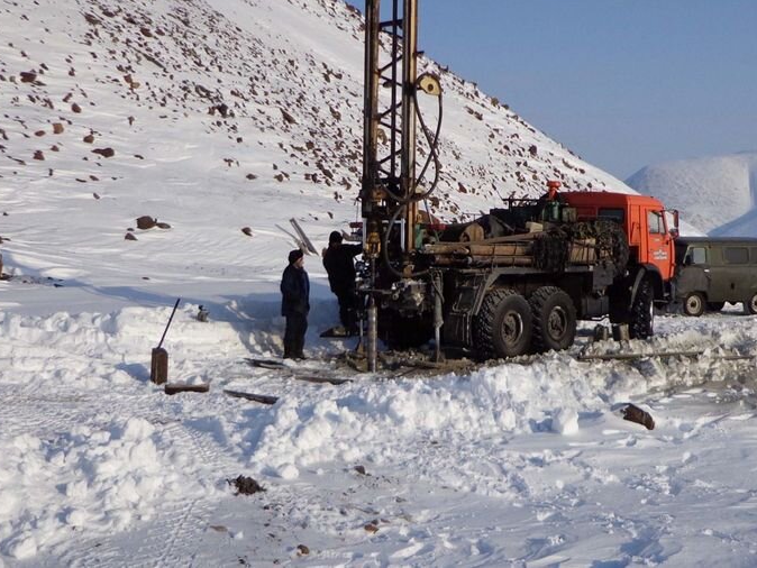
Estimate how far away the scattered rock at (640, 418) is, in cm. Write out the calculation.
Opposite edges: (621, 409), (655, 424)
True span ≈ 36.9 cm
Span in the image = sqrt((655 - 621)^2 + (424 - 409)^2) = 37 px
Focal length ≈ 910 px
Distance = focal length * true span / span in the image = 910 * 36.9 / 37 = 907.5 cm
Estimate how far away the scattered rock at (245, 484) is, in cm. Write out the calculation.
Opposite edges: (230, 484), (264, 487)
True span ≈ 25.3 cm
Span in the image = sqrt((264 - 230)^2 + (487 - 484)^2) = 34 px
Distance = focal length * true span / span in the image = 910 * 25.3 / 34 = 677.1 cm
